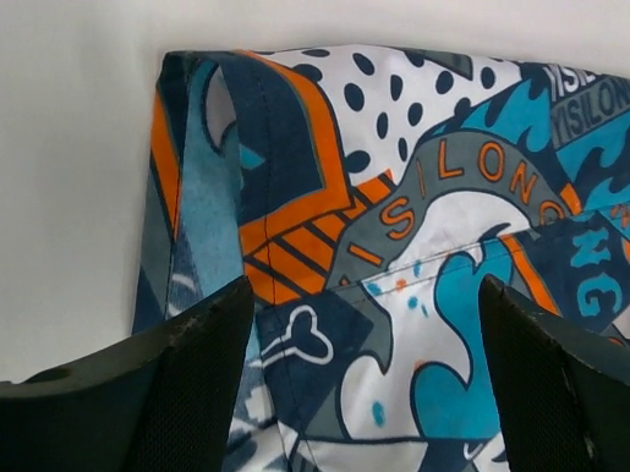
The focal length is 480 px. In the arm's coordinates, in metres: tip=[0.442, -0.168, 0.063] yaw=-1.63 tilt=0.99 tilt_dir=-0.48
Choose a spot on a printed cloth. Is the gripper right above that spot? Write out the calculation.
Printed cloth: pixel (370, 179)
Spot straight below the gripper: (296, 273)
Error right in the image ≈ 0.029 m
Error up in the image ≈ 0.039 m
Image right, in the arm's axes = (cos(yaw), sin(yaw)) = (cos(-1.63), sin(-1.63)) = (-0.059, -0.998)
Image up, in the arm's axes = (-sin(yaw), cos(yaw)) = (0.998, -0.059)
Move = error right * image right + error up * image up = 0.029 * (-0.059, -0.998) + 0.039 * (0.998, -0.059) = (0.037, -0.031) m
Goal = tip + move = (0.442, -0.168) + (0.037, -0.031) = (0.479, -0.199) m
Distance to move = sqrt(0.037^2 + (-0.031)^2) = 0.048 m
Lined up (within 0.02 m)? 0.048 >= 0.02, so no
